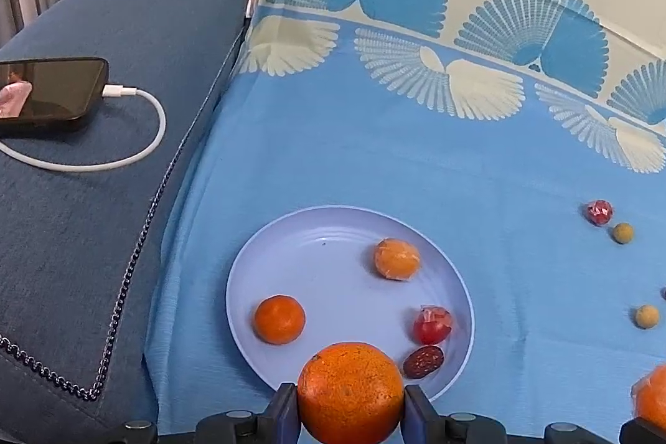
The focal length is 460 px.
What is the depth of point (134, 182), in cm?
30.8
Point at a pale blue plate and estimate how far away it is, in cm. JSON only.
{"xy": [312, 256], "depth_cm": 40.1}
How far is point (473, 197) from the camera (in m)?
0.498
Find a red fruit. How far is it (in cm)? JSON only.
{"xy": [434, 323], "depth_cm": 36.5}
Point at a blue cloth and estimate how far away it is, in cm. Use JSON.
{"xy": [305, 121], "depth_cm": 52.0}
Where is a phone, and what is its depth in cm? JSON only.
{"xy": [46, 95], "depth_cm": 22.7}
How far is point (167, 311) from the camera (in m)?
0.320
